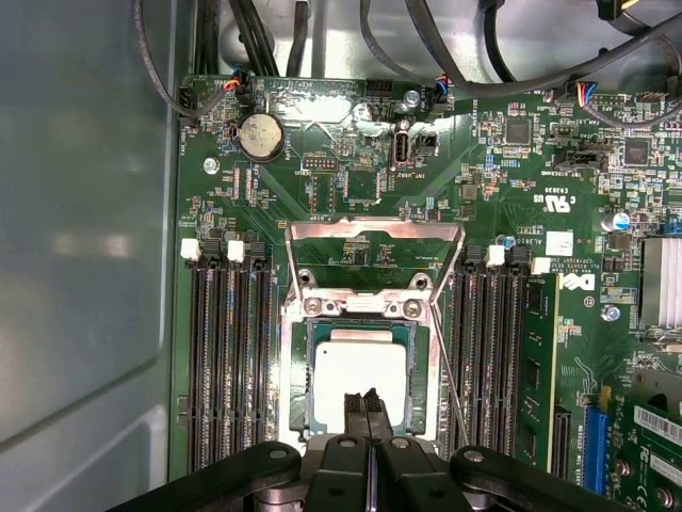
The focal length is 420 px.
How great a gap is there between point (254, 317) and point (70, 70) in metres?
0.119

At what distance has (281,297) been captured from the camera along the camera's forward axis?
0.658 ft

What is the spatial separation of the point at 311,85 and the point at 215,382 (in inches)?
5.83

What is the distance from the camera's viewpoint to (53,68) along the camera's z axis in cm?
11.2

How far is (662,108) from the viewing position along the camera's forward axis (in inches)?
7.93

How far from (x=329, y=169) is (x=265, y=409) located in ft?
0.388

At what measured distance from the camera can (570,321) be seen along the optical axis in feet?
0.665

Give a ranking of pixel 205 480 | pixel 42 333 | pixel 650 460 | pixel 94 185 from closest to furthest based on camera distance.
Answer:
pixel 205 480
pixel 42 333
pixel 94 185
pixel 650 460

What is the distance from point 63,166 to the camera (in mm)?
120

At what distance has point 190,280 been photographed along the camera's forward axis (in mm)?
200

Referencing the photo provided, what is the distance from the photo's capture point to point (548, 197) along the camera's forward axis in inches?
7.92

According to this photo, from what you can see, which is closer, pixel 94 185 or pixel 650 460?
pixel 94 185

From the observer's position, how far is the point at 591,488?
199mm

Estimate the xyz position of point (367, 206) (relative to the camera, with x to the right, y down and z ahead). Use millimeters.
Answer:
(13, -27, 201)

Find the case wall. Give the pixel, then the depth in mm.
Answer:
(86, 268), 134 mm

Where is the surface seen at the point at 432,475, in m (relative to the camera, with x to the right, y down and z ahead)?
(0.021, 0.047, 0.093)

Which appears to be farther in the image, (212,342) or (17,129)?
(212,342)

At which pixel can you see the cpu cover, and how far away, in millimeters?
(373, 228), 201 millimeters

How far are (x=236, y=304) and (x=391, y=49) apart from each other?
149 mm
